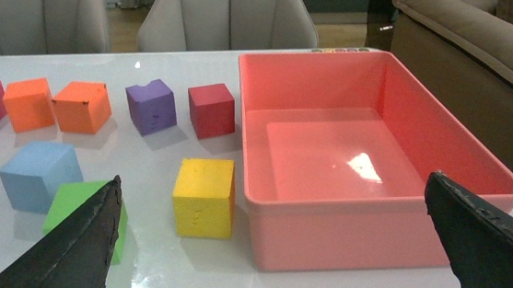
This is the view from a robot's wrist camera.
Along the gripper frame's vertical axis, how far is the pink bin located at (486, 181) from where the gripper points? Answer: Down: 17.8 centimeters
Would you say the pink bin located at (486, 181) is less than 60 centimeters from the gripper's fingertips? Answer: Yes
